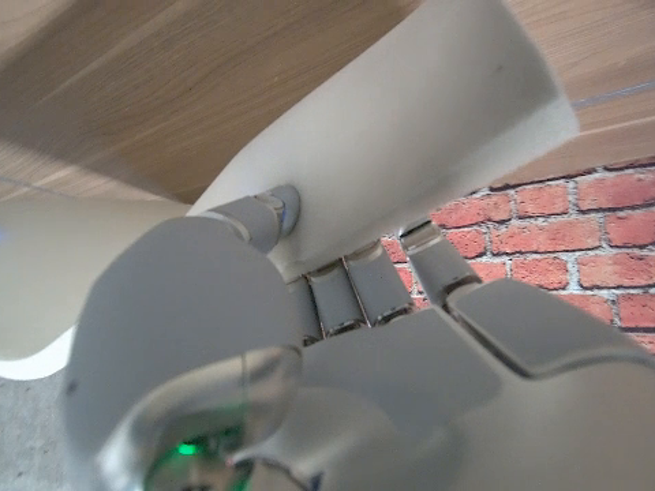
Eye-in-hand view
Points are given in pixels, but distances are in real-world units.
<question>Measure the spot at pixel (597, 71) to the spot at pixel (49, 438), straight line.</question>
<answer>125 centimetres.</answer>
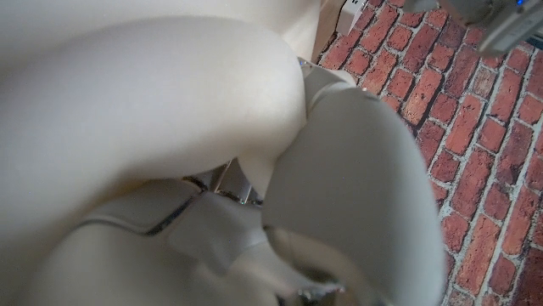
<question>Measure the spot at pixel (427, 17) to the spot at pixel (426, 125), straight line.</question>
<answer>37 centimetres.</answer>
